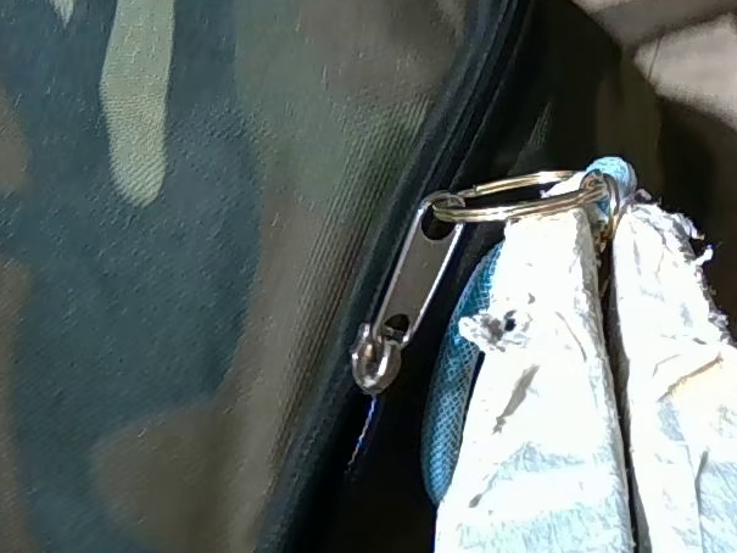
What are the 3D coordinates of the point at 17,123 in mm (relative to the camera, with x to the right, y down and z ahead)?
(-84, -37, 213)

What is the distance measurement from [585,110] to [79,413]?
5.14 inches

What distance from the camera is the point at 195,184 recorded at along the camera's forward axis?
0.565ft

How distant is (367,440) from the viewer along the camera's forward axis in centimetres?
14.5

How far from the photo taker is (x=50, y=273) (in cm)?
20.1

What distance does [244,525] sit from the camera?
163 millimetres

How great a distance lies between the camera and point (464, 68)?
0.139 m

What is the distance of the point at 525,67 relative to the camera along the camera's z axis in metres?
0.139

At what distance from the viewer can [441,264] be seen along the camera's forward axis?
0.441 feet

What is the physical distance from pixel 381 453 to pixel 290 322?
0.100 ft

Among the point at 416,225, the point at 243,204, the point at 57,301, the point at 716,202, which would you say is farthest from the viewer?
the point at 716,202

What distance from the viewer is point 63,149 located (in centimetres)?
20.0

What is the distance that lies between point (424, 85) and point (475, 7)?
0.016 m

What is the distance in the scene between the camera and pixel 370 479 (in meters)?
0.150

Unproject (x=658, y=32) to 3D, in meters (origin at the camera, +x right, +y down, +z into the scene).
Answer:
(0.112, -0.095, 0.290)

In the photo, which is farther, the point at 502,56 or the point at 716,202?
the point at 716,202

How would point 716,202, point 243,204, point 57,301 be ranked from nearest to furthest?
point 243,204, point 57,301, point 716,202

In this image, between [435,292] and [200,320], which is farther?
[200,320]

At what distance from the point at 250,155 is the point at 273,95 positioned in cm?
1.3

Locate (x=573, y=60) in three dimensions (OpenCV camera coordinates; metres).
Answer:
(0.039, -0.041, 0.145)

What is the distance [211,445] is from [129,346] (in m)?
0.031

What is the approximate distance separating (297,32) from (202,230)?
45 millimetres

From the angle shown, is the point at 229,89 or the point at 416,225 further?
the point at 229,89
